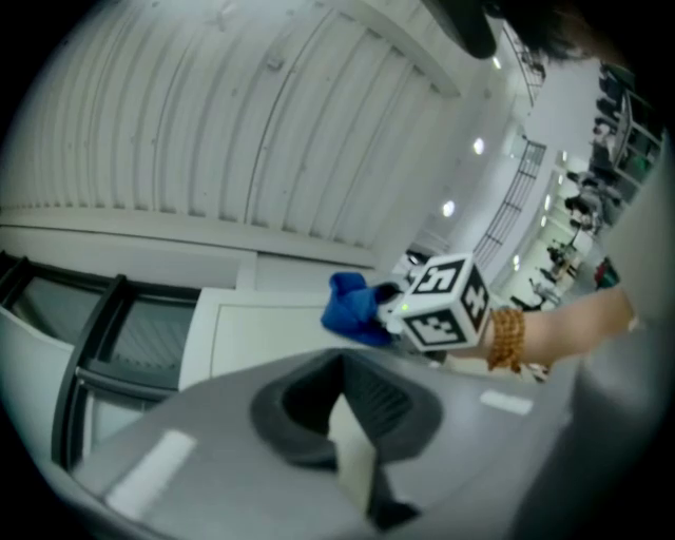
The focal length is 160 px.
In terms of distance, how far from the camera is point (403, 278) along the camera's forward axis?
23.7cm

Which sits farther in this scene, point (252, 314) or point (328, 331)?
point (328, 331)

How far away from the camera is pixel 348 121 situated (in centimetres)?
90.5

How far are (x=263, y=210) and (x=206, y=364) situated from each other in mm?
1202

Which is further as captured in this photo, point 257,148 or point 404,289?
point 257,148

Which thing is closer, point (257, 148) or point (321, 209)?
point (257, 148)

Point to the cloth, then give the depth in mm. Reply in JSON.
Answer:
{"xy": [353, 309], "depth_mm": 226}

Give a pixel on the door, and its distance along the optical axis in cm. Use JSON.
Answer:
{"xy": [264, 323], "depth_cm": 19.1}

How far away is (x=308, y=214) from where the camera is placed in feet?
4.113

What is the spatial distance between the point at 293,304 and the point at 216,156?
117.7cm

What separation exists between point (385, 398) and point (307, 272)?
3.719 feet

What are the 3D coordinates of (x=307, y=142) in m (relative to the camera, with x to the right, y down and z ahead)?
(-0.209, -0.873, 0.917)

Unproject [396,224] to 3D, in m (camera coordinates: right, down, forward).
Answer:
(0.573, -0.449, 1.485)

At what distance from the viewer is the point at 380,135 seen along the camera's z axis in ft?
3.401

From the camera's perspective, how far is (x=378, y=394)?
6.7cm

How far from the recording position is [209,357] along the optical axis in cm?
12.6

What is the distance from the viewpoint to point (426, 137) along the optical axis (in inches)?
43.64

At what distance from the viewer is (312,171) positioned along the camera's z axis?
3.475 ft

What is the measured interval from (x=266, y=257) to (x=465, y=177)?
211.30 inches
